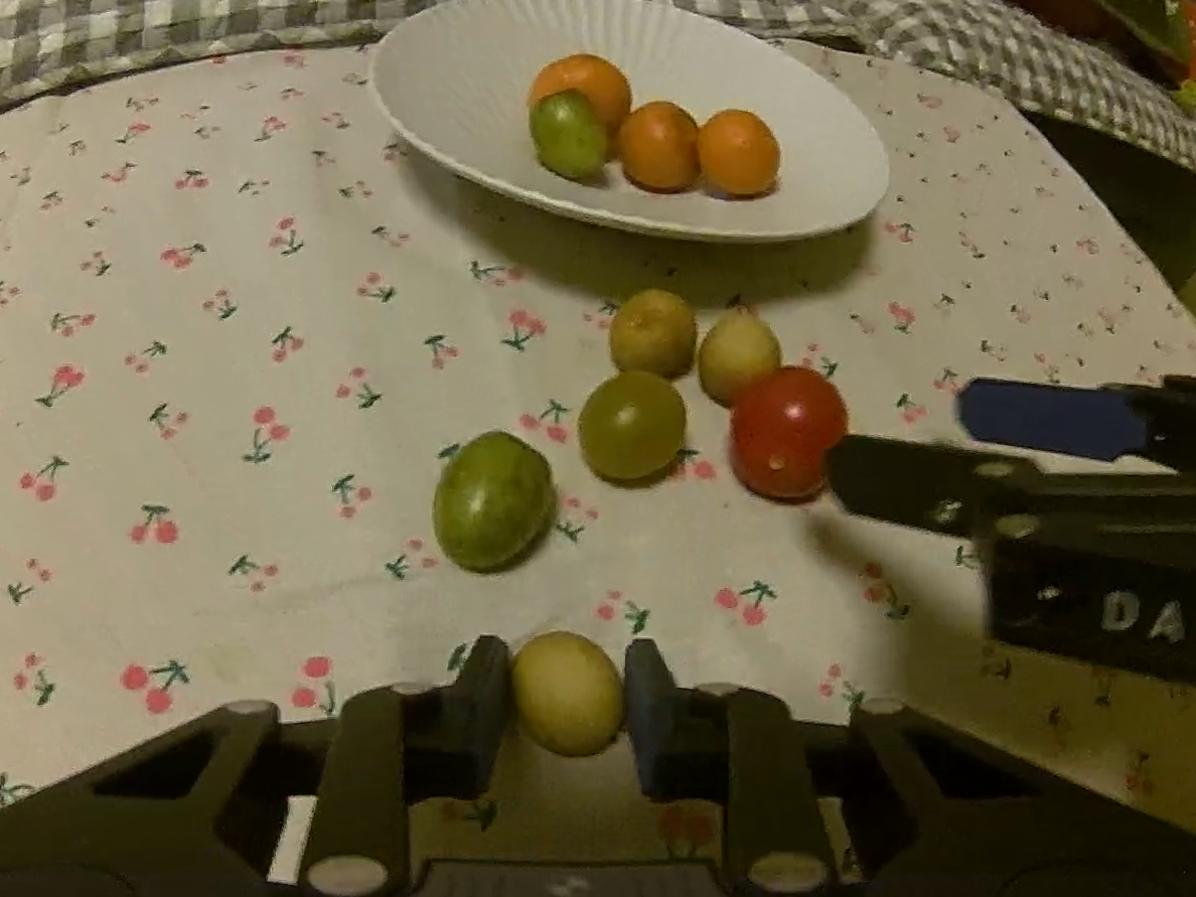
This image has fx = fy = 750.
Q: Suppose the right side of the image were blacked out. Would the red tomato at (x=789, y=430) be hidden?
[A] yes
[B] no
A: [A]
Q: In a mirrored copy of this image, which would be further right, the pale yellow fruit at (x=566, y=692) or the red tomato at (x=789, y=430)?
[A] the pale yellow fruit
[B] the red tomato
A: [A]
